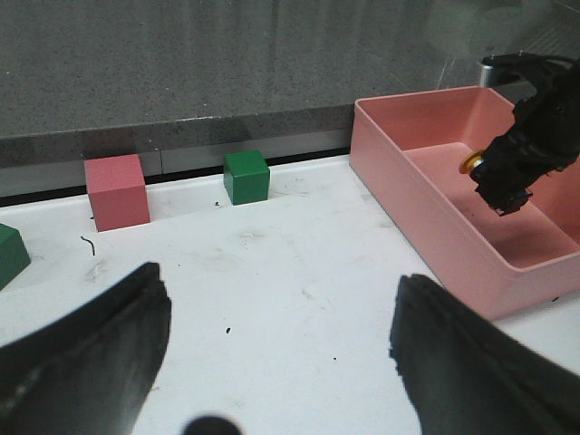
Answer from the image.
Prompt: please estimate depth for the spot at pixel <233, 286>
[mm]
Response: About 478 millimetres

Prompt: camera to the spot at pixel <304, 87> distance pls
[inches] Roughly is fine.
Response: About 25 inches

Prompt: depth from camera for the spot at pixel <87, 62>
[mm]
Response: About 622 millimetres

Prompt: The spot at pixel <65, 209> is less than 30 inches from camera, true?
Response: Yes

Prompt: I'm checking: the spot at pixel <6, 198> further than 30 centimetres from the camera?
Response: Yes

